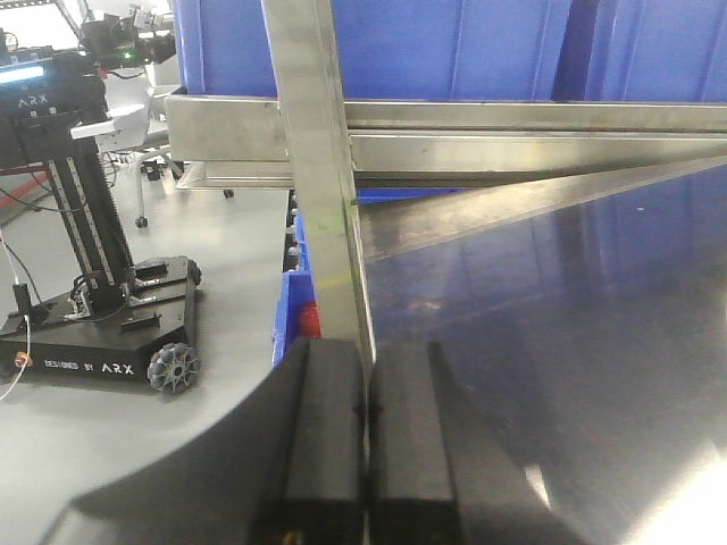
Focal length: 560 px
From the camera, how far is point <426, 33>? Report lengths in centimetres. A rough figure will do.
63 cm
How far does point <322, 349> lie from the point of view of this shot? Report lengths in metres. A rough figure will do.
0.11 m
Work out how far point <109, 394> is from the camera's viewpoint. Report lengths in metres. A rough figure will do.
1.58 m
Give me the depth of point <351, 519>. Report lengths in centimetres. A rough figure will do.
7 cm
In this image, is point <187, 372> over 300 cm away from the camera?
No
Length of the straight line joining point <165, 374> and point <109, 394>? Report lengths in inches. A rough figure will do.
8 in
